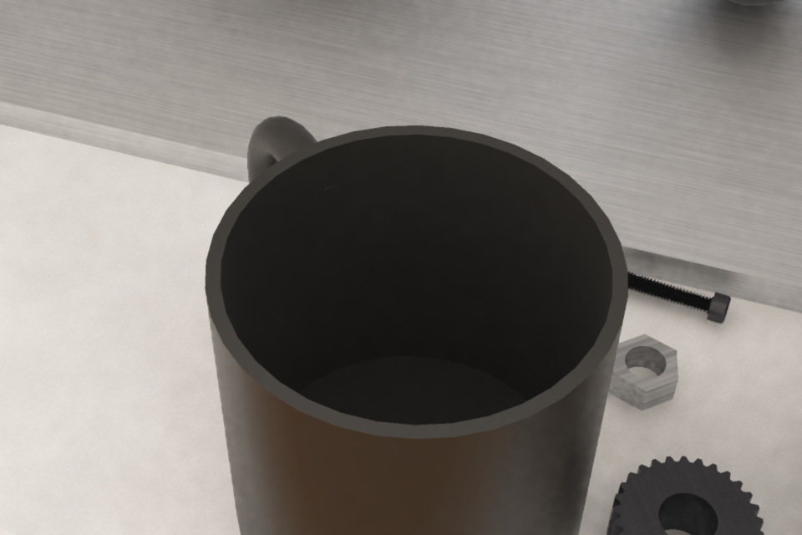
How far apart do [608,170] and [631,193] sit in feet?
0.04

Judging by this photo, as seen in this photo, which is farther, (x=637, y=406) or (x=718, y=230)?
(x=718, y=230)

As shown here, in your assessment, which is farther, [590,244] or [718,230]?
[718,230]

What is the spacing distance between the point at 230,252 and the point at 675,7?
222mm

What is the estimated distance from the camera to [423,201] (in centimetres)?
30.5

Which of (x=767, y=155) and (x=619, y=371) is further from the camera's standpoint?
(x=767, y=155)

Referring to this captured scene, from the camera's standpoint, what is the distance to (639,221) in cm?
37.2

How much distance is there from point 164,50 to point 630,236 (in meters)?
0.16

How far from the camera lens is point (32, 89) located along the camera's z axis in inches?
16.01

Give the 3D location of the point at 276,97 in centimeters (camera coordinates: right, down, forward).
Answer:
(-3.8, -5.1, 40.5)

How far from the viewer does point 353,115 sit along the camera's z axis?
400 mm

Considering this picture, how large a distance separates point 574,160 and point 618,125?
2.1cm

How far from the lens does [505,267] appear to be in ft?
1.02

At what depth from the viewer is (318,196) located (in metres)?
0.29

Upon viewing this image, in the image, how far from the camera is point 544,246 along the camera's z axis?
0.30m

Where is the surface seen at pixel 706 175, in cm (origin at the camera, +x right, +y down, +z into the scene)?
(8.7, -2.6, 38.5)

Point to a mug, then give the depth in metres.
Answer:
[411,334], 0.340 metres

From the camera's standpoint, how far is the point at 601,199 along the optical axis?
1.239 feet
